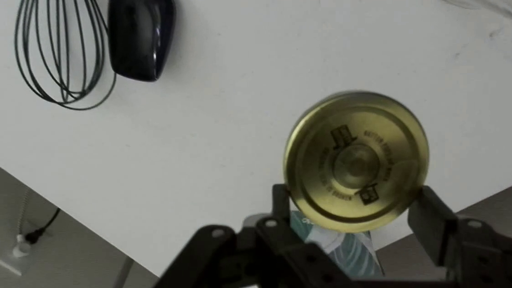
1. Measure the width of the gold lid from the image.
Roughly 6.6 centimeters.
